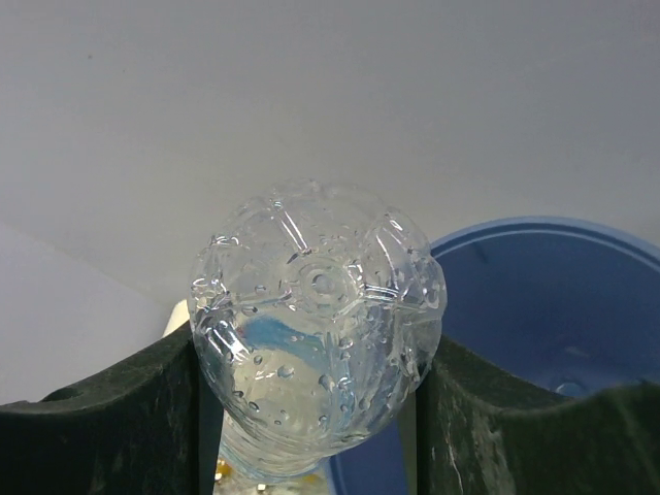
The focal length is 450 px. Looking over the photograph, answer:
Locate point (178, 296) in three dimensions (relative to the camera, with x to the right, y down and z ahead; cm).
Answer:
(-32.7, 10.6, 96.7)

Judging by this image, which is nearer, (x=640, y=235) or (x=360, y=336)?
(x=360, y=336)

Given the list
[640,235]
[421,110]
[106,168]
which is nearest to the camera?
[421,110]

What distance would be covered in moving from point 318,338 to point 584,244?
0.811 ft

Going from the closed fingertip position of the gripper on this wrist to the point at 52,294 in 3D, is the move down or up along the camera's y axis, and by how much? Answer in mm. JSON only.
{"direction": "down", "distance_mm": 73}

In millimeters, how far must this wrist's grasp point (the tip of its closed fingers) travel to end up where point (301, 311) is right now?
50

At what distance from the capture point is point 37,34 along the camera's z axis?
408 millimetres

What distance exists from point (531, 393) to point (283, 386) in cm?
5.1

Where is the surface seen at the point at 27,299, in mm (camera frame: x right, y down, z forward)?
(-569, 98, 832)

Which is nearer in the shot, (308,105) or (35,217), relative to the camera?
(308,105)

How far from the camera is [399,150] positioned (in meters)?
0.45

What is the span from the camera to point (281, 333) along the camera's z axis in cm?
9.9

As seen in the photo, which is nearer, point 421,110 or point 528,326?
point 528,326

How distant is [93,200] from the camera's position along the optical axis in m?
0.67

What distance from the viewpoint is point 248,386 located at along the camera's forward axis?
0.325ft

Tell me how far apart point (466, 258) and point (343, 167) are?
0.20 meters

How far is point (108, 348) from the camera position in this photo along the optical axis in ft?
3.07

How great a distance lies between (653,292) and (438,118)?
0.23m

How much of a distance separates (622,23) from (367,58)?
18.1 cm

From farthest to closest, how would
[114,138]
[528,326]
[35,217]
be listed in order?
[35,217]
[114,138]
[528,326]

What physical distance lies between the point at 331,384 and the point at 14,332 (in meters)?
0.92

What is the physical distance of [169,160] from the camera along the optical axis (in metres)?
0.54

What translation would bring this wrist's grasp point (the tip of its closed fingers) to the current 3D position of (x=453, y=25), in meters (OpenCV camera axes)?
(0.098, -0.184, 0.181)

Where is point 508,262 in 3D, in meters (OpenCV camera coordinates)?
(0.133, 0.011, 0.331)

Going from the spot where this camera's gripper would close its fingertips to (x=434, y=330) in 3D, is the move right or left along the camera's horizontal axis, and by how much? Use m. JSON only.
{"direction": "right", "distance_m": 0.032}

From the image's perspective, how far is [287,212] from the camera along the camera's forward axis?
0.361 feet

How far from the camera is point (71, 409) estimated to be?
0.06 m
